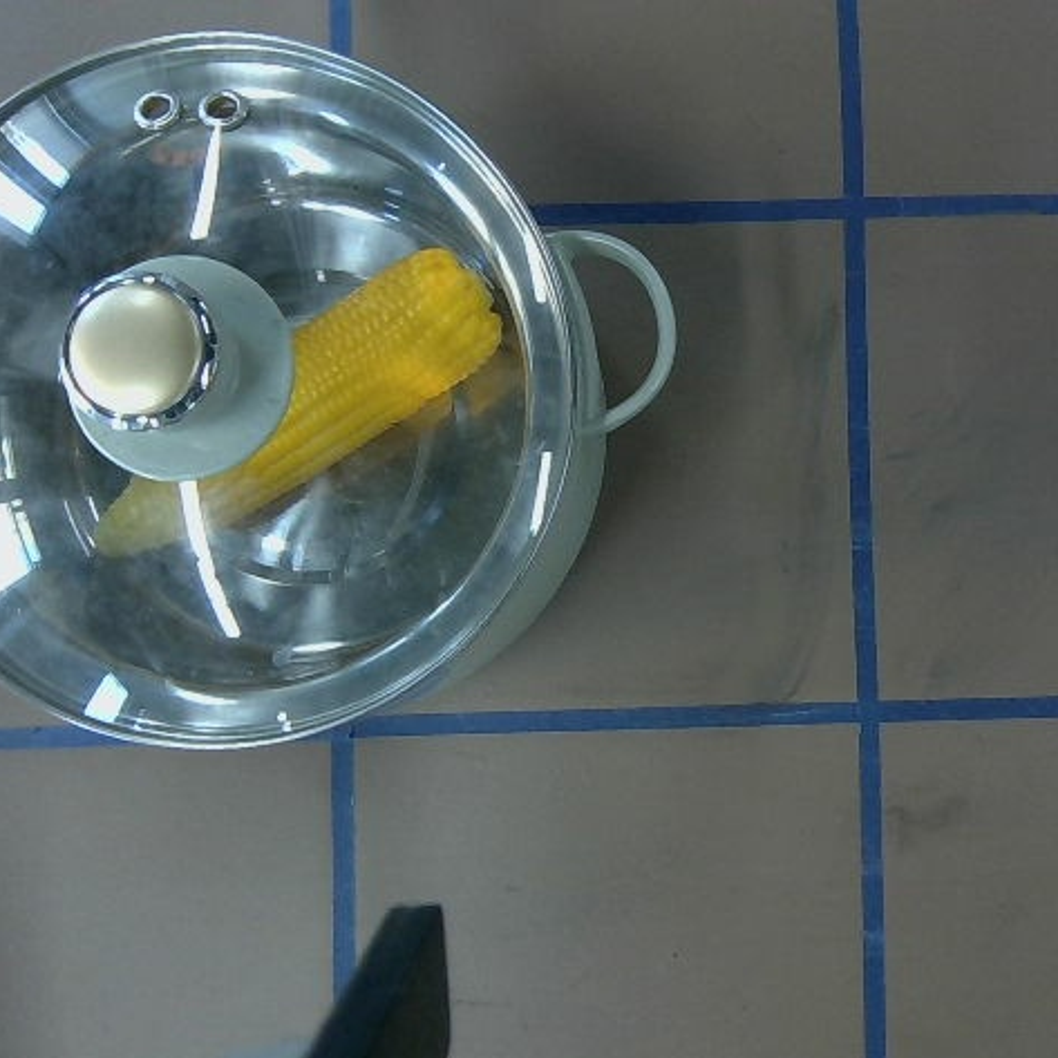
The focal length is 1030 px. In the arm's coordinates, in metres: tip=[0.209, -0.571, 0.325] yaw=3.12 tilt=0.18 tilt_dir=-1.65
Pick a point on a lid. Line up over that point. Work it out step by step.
Lid: pixel (247, 381)
Spot straight below the gripper: (699, 725)
Error right in the image ≈ -0.139 m
Error up in the image ≈ 0.121 m
Image right, in the arm's axes = (cos(yaw), sin(yaw)) = (cos(3.12), sin(3.12)) = (-1.000, 0.022)
Image up, in the arm's axes = (-sin(yaw), cos(yaw)) = (-0.022, -1.000)
Move = error right · image right + error up · image up = -0.139 · (-1.000, 0.022) + 0.121 · (-0.022, -1.000) = (0.136, -0.124) m
Target = tip + move = (0.209, -0.571) + (0.136, -0.124) = (0.345, -0.695) m
Distance to move = √(0.136² + (-0.124)²) = 0.184 m
Lined up before moving (within 0.02 m)? 0.184 ≥ 0.02, so no
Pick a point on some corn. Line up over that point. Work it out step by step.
Corn: pixel (381, 372)
Spot straight below the gripper: (699, 725)
Error right in the image ≈ -0.120 m
Error up in the image ≈ 0.143 m
Image right, in the arm's axes = (cos(yaw), sin(yaw)) = (cos(3.12), sin(3.12)) = (-1.000, 0.022)
Image up, in the arm's axes = (-sin(yaw), cos(yaw)) = (-0.022, -1.000)
Move = error right · image right + error up · image up = -0.120 · (-1.000, 0.022) + 0.143 · (-0.022, -1.000) = (0.117, -0.146) m
Target = tip + move = (0.209, -0.571) + (0.117, -0.146) = (0.326, -0.717) m
Distance to move = √(0.117² + (-0.146)²) = 0.187 m
Lined up before moving (within 0.02 m)? 0.187 ≥ 0.02, so no
